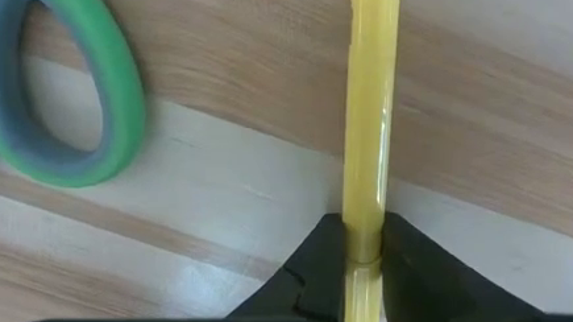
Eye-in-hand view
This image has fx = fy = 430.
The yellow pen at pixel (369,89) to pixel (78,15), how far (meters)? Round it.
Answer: about 0.05 metres
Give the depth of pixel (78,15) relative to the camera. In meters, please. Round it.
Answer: about 0.08 metres
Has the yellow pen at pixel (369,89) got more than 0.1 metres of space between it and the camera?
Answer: no
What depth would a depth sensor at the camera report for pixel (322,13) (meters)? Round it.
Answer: about 0.08 metres
